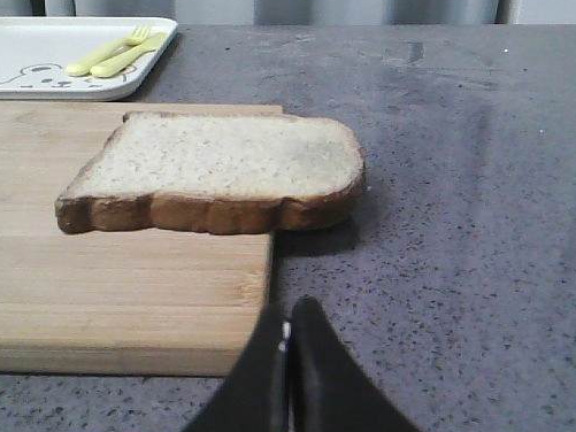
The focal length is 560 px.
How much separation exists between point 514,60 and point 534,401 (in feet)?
1.462

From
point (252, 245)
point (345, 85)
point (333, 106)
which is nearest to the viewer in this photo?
point (252, 245)

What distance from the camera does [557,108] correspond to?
0.440 meters

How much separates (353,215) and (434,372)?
0.111m

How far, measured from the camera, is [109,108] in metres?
0.391

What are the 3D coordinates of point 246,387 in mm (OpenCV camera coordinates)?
(-6, 25, 83)

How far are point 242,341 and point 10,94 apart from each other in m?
0.339

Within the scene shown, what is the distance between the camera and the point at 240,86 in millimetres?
489

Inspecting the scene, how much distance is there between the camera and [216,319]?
0.680ft

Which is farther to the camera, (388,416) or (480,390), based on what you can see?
(480,390)

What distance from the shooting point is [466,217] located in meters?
0.298

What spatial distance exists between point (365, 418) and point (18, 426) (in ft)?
0.507

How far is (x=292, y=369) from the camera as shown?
9.3 centimetres

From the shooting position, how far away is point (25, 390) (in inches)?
7.88

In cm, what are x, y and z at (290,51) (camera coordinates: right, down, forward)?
(0.2, -17.4, 59.0)

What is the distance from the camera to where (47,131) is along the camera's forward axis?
0.358m

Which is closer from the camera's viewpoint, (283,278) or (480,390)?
(480,390)

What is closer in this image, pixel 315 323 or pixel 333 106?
pixel 315 323

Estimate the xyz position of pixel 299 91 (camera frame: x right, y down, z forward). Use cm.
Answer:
(1.0, -10.7, 48.0)

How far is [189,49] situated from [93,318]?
1.450 feet

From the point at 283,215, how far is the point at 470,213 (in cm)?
11.1

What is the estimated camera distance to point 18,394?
19.9cm

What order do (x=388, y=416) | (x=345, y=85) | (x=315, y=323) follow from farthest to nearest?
(x=345, y=85), (x=315, y=323), (x=388, y=416)
